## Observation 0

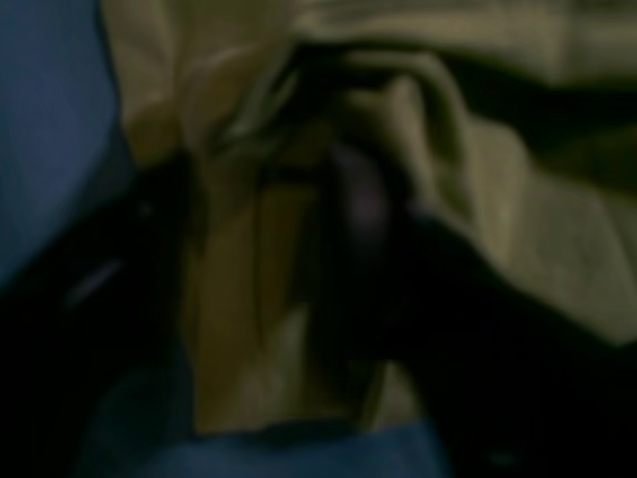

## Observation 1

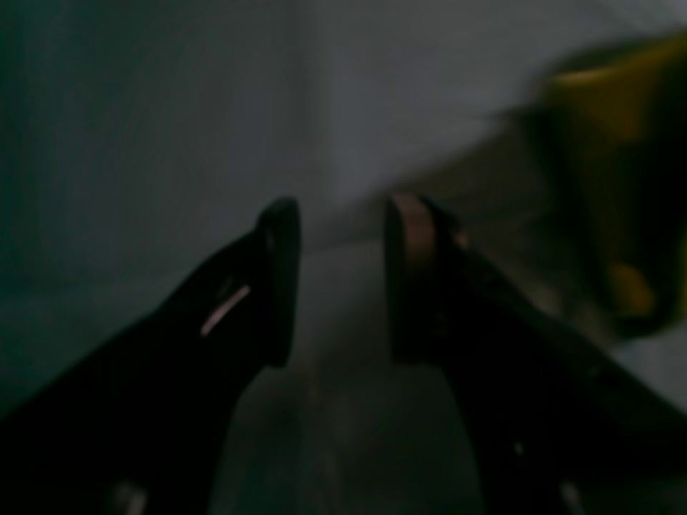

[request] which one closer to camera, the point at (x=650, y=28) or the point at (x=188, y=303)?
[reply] The point at (x=188, y=303).
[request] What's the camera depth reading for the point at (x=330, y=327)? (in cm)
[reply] Approx. 20.1 cm.
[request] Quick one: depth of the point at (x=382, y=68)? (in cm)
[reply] Approx. 21.9 cm.
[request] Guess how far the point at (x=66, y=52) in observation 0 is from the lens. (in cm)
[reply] Approx. 15.2 cm.
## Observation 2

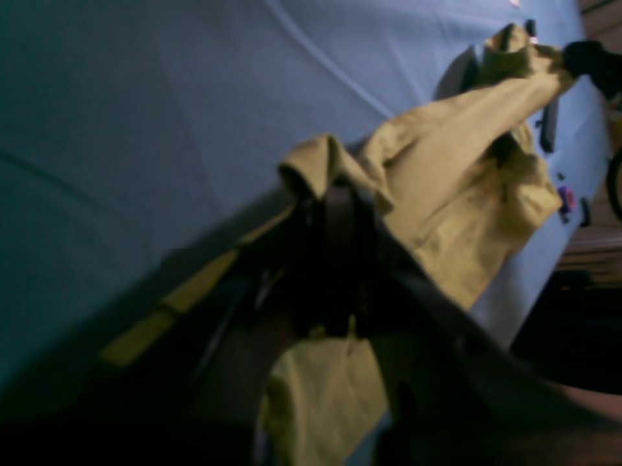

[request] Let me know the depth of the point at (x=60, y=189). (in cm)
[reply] Approx. 16.0 cm.
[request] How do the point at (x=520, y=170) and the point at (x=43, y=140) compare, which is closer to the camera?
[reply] The point at (x=43, y=140).
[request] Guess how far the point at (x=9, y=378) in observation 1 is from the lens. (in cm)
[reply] Approx. 17.4 cm.
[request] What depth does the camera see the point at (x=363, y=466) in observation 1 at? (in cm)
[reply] Approx. 19.7 cm.
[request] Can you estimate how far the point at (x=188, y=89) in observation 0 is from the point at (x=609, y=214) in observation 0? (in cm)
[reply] Approx. 12.1 cm.
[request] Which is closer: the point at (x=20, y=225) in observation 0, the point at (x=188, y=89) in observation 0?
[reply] The point at (x=188, y=89) in observation 0.
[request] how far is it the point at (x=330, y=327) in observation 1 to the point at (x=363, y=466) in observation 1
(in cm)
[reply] Approx. 7.3 cm.
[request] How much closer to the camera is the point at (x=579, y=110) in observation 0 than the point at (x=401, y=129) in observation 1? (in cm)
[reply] 7.8 cm.
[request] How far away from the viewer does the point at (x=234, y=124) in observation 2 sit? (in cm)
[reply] Approx. 21.5 cm.
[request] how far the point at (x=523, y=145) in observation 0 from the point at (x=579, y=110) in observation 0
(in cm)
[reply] Approx. 1.7 cm.
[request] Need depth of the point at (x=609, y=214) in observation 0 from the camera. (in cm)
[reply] Approx. 14.2 cm.
